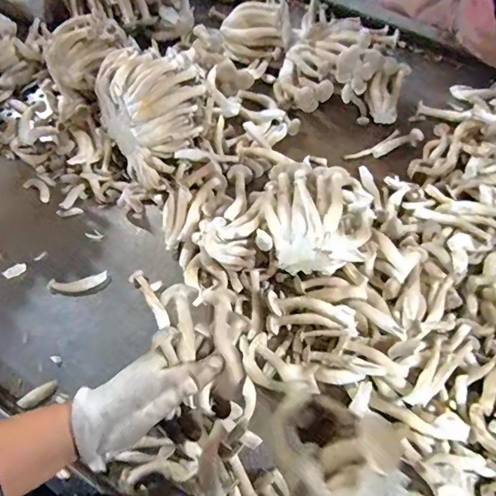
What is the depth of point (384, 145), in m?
0.674
